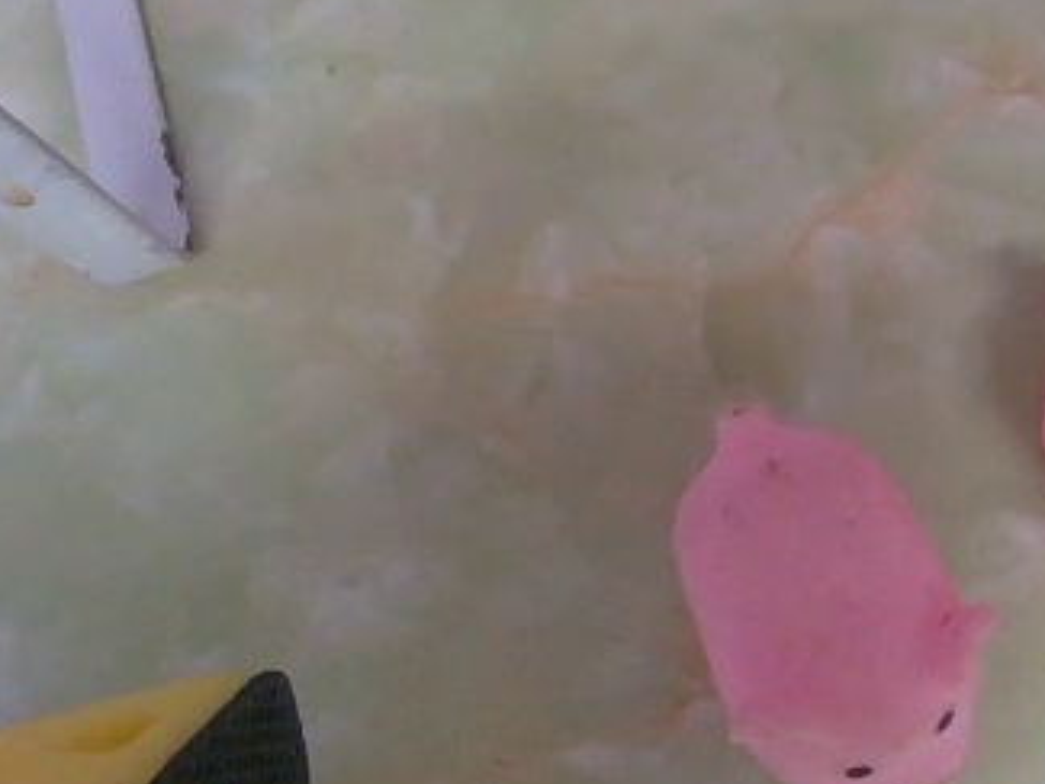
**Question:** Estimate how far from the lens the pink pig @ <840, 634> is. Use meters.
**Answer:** 0.141

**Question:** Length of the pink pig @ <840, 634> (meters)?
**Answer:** 0.045

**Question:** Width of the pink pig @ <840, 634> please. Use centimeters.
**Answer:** 3.0

